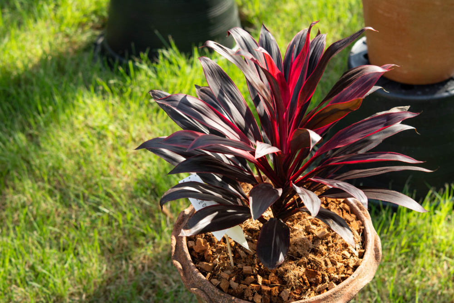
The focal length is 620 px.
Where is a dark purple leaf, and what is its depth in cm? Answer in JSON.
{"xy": [378, 196], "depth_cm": 86.5}
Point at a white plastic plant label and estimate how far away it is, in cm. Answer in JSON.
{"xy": [220, 233], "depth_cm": 87.8}
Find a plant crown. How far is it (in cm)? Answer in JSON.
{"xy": [276, 140], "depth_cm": 90.1}
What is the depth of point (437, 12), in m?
1.108
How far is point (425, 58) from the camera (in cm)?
118.8
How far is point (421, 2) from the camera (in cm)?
110.2
